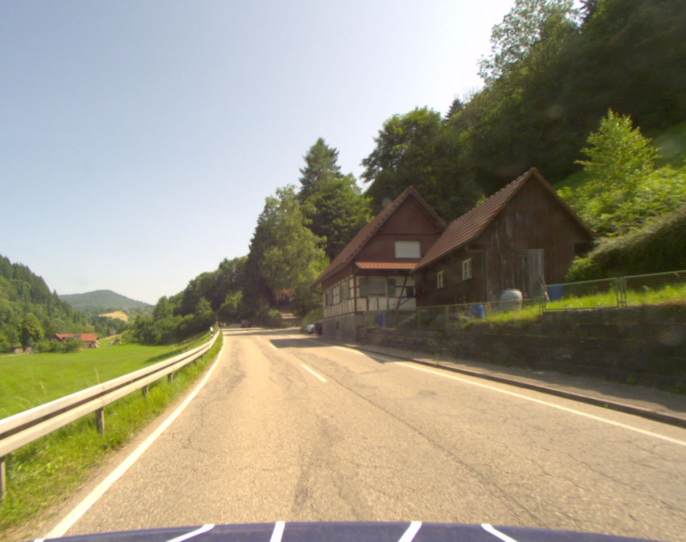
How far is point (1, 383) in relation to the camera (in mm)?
61887

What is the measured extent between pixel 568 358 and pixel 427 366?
3.94m

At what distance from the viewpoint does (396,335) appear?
18160mm

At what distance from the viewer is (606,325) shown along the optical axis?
354 inches

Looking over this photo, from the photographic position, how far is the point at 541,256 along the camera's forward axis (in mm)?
15553

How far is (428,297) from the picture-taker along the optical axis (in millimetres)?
24812

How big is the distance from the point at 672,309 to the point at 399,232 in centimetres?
1712

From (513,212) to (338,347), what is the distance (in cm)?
1006

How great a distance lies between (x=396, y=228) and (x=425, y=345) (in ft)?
33.9

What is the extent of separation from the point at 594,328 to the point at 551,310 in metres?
2.62

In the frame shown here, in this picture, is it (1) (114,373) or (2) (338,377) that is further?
(1) (114,373)

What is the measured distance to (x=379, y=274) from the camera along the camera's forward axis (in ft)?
78.5

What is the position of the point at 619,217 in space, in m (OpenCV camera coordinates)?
(10.14, -1.84, 17.28)

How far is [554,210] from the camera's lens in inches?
625

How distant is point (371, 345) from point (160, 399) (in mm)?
14088

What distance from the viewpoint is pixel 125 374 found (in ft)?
197

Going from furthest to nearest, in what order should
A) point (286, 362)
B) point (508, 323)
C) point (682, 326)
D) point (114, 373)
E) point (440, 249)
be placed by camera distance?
1. point (114, 373)
2. point (440, 249)
3. point (286, 362)
4. point (508, 323)
5. point (682, 326)

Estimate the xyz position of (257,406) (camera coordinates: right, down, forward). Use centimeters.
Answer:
(-170, 267, 754)

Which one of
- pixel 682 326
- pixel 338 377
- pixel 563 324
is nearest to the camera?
pixel 682 326

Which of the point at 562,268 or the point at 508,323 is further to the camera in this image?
the point at 562,268

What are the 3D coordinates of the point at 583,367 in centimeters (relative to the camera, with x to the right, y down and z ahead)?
(498, 210, 923)

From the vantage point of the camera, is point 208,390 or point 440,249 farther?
point 440,249

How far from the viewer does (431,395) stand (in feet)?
28.1
